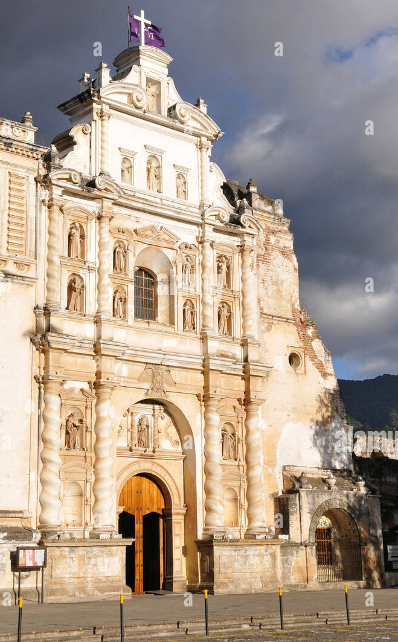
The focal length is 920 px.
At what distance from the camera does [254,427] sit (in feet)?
105

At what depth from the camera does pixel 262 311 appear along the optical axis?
34056mm

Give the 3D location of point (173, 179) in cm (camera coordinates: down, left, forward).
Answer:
(-498, 89, 3227)

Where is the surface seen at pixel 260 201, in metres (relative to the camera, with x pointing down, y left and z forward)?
(-4.64, -2.38, 35.55)

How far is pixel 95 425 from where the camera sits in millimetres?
28026

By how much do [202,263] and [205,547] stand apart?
9685 millimetres

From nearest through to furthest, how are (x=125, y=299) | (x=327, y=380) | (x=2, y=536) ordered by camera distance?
(x=2, y=536), (x=125, y=299), (x=327, y=380)

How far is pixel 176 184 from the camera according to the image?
1277 inches

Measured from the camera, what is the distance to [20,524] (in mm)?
25245

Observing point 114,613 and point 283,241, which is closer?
point 114,613

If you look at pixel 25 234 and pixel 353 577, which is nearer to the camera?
pixel 25 234

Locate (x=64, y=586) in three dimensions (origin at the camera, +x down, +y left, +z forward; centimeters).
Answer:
(725, 368, 2510)

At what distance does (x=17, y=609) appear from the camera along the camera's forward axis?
22198mm

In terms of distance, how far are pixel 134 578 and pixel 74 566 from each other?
4.03m

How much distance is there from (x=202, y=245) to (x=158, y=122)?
4544mm

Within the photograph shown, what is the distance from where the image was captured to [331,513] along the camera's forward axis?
1312 inches

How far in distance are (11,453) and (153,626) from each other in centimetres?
955

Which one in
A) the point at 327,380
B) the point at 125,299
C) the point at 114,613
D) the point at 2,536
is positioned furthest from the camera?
the point at 327,380

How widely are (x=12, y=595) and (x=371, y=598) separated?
9.41 meters

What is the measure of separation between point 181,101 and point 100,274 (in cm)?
786

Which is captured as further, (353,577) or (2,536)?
(353,577)

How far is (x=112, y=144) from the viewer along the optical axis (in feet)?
100

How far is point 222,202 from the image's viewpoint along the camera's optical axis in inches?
1335
